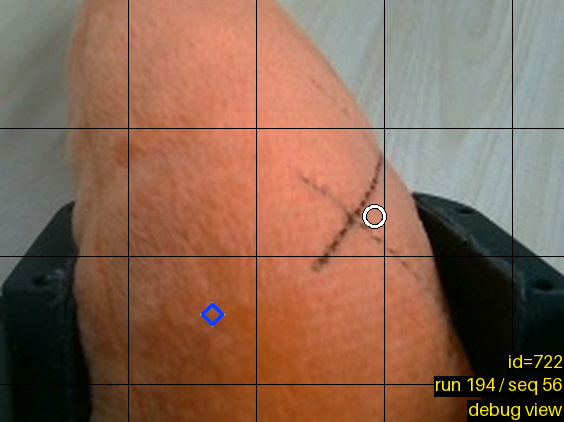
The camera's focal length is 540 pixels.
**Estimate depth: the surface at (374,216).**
Somewhere near 7.3 centimetres.

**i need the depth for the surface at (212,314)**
I'd estimate 6.1 centimetres.

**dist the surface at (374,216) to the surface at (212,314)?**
About 2.6 centimetres, straight-line.

